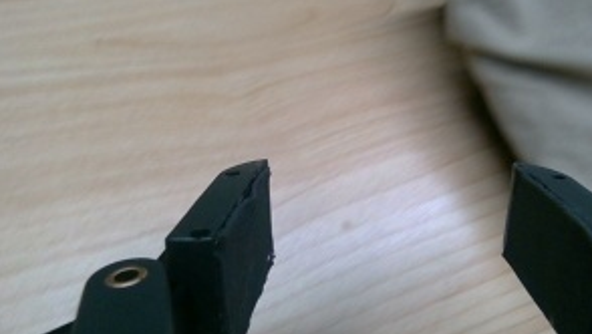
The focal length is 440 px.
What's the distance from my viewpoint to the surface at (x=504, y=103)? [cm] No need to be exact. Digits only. 16
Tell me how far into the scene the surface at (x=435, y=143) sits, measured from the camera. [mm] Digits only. 171
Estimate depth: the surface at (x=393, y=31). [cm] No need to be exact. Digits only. 21
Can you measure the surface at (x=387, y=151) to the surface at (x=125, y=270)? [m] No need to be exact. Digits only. 0.12
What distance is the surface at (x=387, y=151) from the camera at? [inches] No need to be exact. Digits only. 7
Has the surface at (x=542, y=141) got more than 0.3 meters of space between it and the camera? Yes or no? no
